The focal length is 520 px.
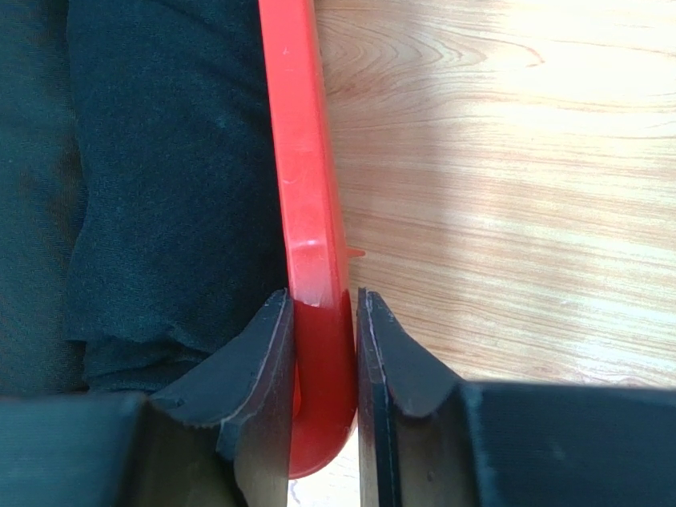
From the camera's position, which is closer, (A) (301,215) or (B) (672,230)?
(A) (301,215)

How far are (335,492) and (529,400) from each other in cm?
19.6

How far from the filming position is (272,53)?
0.138 metres

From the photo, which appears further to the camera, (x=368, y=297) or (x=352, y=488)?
(x=352, y=488)

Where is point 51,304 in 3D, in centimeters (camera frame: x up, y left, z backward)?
(-2.1, 11.8, -20.8)

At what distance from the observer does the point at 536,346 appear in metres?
0.192

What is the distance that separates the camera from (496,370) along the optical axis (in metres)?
0.195

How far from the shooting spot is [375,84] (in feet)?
0.691

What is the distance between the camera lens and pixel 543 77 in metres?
0.194

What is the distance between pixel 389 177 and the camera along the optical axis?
0.208m

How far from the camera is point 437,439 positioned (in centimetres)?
4.5

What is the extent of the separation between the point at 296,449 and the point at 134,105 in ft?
0.461

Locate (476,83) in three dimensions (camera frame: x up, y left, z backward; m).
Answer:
(0.066, -0.054, -0.200)

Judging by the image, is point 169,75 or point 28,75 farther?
point 28,75

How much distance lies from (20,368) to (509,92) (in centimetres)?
22.4

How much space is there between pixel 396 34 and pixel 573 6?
0.218 feet

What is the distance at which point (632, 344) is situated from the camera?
0.603 ft

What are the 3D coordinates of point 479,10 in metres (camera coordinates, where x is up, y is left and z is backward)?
(0.095, -0.055, -0.201)

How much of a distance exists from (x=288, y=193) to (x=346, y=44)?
0.109m

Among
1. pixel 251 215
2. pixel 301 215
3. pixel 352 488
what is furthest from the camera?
pixel 352 488

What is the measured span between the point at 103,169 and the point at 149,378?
0.079 m

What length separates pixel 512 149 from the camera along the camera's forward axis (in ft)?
0.643

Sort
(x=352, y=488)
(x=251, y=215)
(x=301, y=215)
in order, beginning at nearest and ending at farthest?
(x=301, y=215)
(x=251, y=215)
(x=352, y=488)
